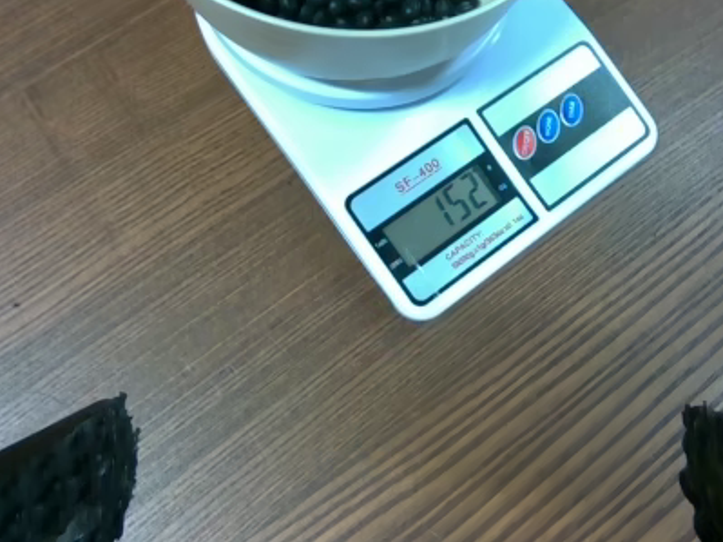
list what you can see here A digital scale, a bowl of small dark round items, a wood-grain surface and two black gripper fingers.
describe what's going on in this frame A white digital kitchen scale sits on a brown wood-grain surface with a pale bowl of small dark round items on it, and its display is on. The bowl is cut off by the top of the frame. Black gripper fingers show at the lower left and right edges, not touching anything.
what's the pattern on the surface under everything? Streaky brown wood grain
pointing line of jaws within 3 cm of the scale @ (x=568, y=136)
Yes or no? No
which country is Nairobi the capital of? Kenya
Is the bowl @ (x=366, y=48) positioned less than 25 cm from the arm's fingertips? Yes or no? Yes
